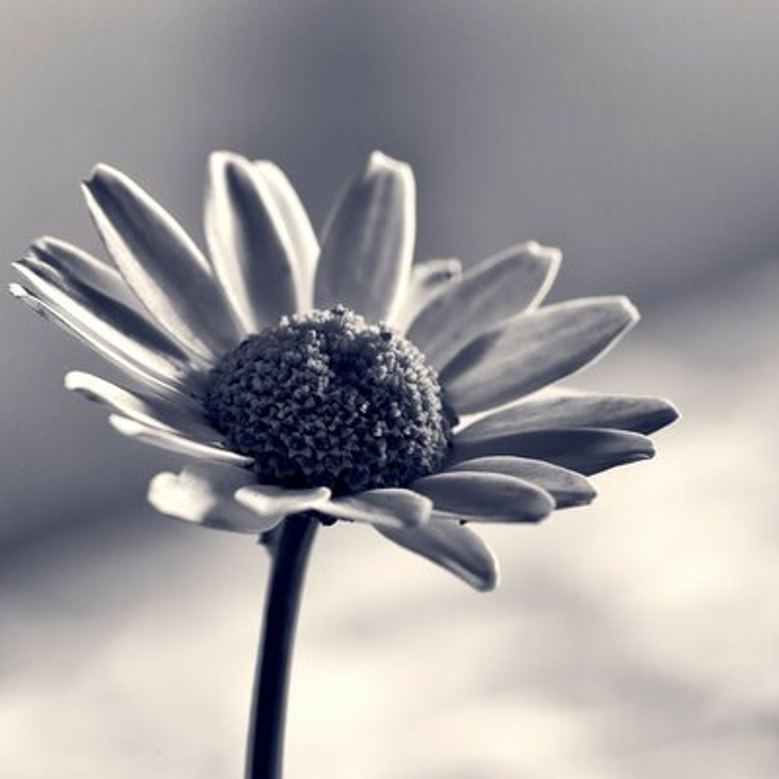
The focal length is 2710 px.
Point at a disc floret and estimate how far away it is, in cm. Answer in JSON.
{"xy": [330, 404], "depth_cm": 16.6}
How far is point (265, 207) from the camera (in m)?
0.176
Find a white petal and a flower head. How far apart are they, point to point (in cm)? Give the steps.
White petal: pixel (577, 415), depth ≈ 16.6 cm
Flower head: pixel (339, 363), depth ≈ 16.8 cm
Difference in the image plane ≈ 1.5 cm
Depth difference = 16.8 - 16.6 = 0.2 cm
Straight-line distance = √(difference in the image plane² + depth difference²) = √(1.5² + 0.2²) = 1.5 cm
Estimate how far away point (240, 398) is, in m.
0.164
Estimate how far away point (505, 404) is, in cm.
17.1
